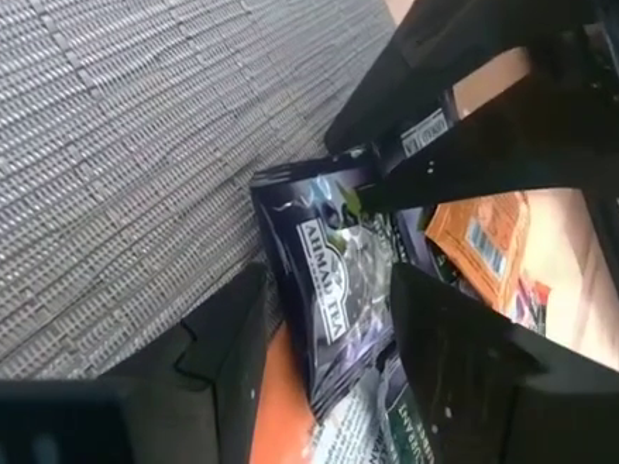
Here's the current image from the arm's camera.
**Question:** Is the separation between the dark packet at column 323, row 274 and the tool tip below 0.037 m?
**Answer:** yes

